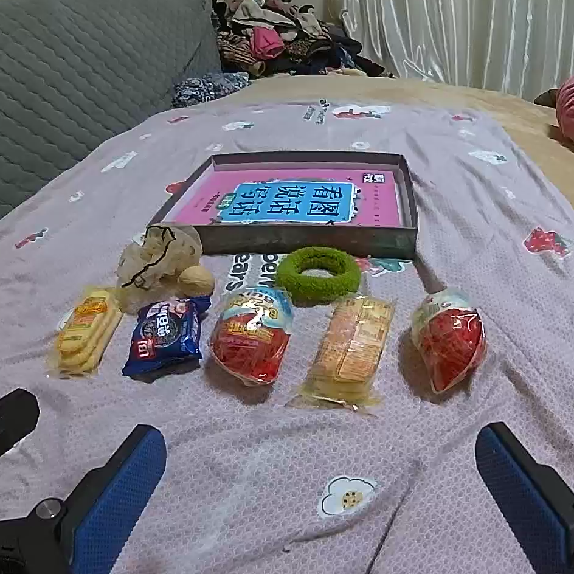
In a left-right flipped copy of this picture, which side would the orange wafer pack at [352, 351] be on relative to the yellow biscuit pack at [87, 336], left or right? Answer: left
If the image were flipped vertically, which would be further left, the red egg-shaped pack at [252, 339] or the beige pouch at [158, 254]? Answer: the beige pouch
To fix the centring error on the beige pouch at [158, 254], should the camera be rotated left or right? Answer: left
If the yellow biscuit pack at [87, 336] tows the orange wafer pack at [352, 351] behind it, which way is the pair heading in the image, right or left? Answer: left
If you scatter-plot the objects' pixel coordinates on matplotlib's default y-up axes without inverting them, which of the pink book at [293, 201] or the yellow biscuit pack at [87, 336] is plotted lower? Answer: the pink book
